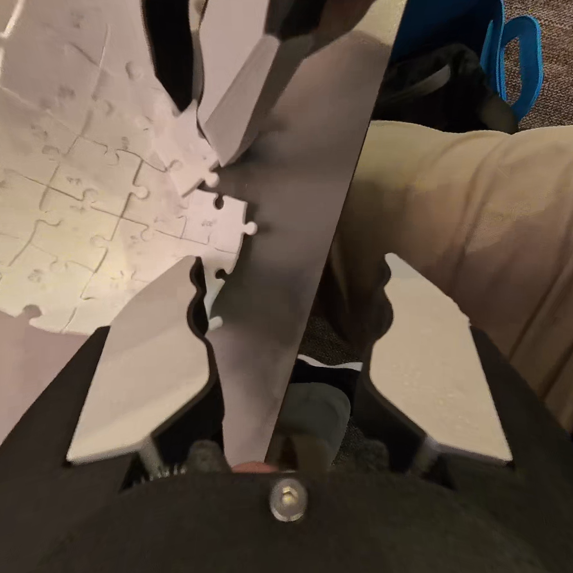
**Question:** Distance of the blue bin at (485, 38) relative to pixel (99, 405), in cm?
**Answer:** Estimated: 79.0 cm.

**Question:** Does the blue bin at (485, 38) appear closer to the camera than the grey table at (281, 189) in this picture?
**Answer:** no

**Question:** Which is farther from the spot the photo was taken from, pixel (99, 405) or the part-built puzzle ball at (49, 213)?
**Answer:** I'd go with the part-built puzzle ball at (49, 213).

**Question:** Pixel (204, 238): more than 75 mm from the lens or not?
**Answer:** yes

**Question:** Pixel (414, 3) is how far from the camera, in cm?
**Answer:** 57.6 cm.

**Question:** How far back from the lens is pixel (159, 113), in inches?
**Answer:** It's roughly 5.2 in from the lens.

